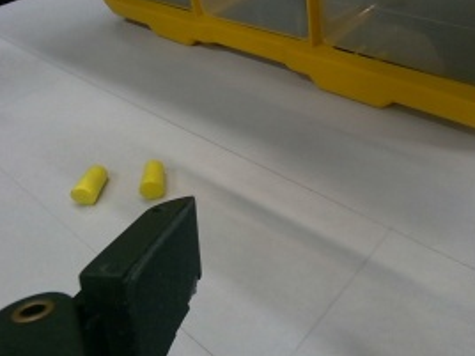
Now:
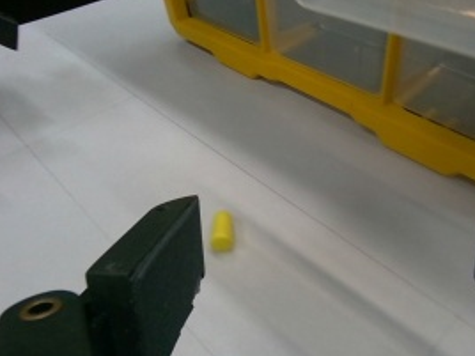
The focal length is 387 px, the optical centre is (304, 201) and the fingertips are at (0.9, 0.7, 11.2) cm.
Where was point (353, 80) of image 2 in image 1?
[284, 29]
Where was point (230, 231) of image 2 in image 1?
[161, 178]
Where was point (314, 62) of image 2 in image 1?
[246, 18]
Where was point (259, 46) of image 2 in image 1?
[191, 10]
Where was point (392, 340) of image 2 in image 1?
[326, 258]
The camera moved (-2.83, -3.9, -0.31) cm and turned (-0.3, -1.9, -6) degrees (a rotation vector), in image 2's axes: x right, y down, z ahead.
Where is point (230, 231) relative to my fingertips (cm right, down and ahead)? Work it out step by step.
Same point in image 1: (161, 178)
Lens distortion: small
Corrected for the turn = (161, 178) rotated by (0.3, 1.9, 6) degrees = (179, 162)
Shift in y = 162 − 231 = -69 px
Pixels from centre = 162 − 201 = -39 px
Depth = (focal length × move down − pixels from centre × move ahead) / shift = (387 × (-3.9) − (-39) × (-0.31)) / (-69) = (-1509.3 − 12.09) / (-69) = -1521.39 / (-69) = 22.0 cm
Right of the camera = (x − centre x) × depth / focal length = (230 − 304) × 22.0 / 387 = -4.2 cm
Down from the camera = (y − centre y) × depth / focal length = (231 − 201) × 22.0 / 387 = 1.7 cm
From the fingertips = (right, down, depth) − fingertips = (-4.2, 1.7, 22.0) − (0.9, 0.7, 11.2) = (-5.1, 1.0, 10.8) cm
Would the fingertips close on that exact spot? no
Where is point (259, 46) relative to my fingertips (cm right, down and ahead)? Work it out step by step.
Same point in image 1: (191, 10)
Lens distortion: small
Corrected for the turn = (191, 10) rotated by (0.3, 1.9, 6) degrees = (225, -1)
Shift in y = -1 − 46 = -47 px
Pixels from centre = -1 − 201 = -202 px
Depth = (focal length × move down − pixels from centre × move ahead) / shift = (387 × (-3.9) − (-202) × (-0.31)) / (-47) = (-1509.3 − 62.62) / (-47) = -1571.92 / (-47) = 33.4 cm
Right of the camera = (x − centre x) × depth / focal length = (259 − 304) × 33.4 / 387 = -3.9 cm
Down from the camera = (y − centre y) × depth / focal length = (46 − 201) × 33.4 / 387 = -13.4 cm
From the fingertips = (right, down, depth) − fingertips = (-3.9, -13.4, 33.4) − (0.9, 0.7, 11.2) = (-4.8, -14.1, 22.2) cm
Would the fingertips close on that exact spot? no
